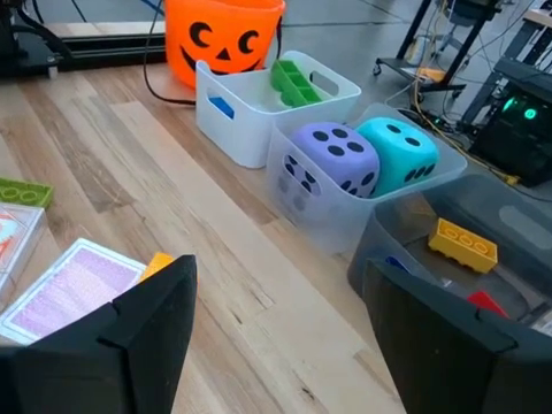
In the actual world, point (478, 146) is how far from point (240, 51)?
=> 266.3 cm
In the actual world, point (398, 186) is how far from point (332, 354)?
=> 19.9 cm
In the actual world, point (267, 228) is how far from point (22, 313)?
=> 22.6 cm
